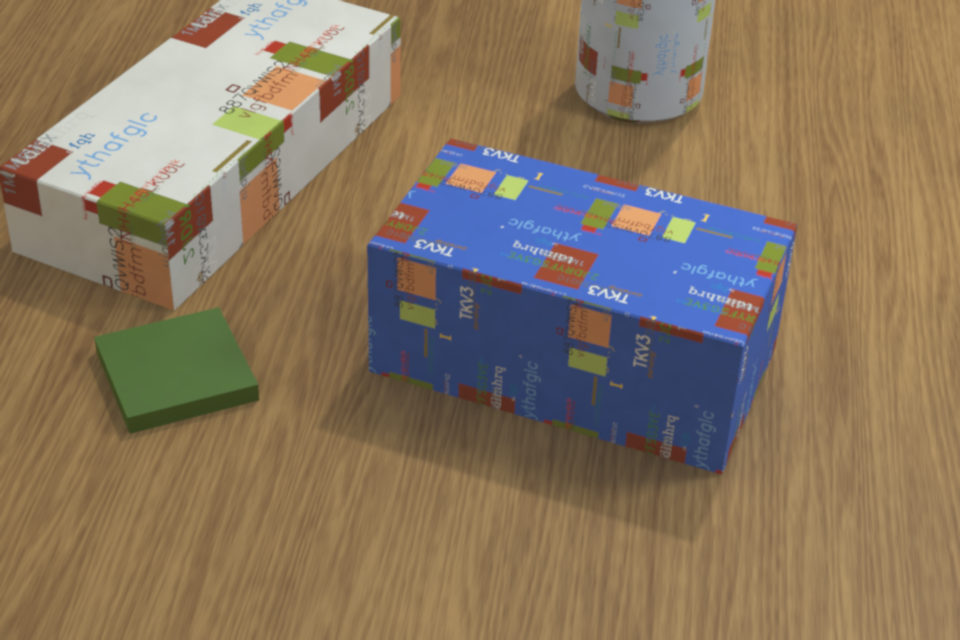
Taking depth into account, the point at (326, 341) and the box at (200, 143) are 11 cm apart.
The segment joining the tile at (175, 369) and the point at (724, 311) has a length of 23 cm.
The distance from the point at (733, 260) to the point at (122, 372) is 26 cm.
